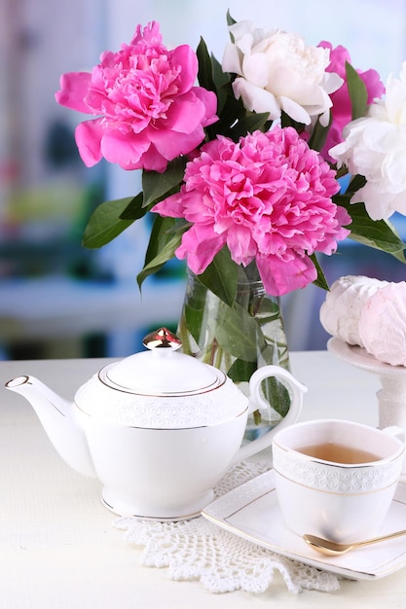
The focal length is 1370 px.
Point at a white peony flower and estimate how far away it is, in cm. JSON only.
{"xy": [279, 73], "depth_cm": 108.1}
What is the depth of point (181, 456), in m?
1.019
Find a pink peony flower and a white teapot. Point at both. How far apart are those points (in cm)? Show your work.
Pink peony flower: pixel (260, 206), depth ≈ 102.3 cm
White teapot: pixel (155, 427), depth ≈ 100.8 cm
Offset across the image ≈ 18.2 cm
Depth offset = 102.3 - 100.8 = 1.5 cm
Total distance = sqrt(offset across the image^2 + depth offset^2) = sqrt(18.2^2 + 1.5^2) = 18.3 cm
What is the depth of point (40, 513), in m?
1.068
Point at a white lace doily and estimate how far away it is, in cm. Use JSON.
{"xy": [220, 551], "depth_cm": 100.1}
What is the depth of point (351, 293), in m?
1.152
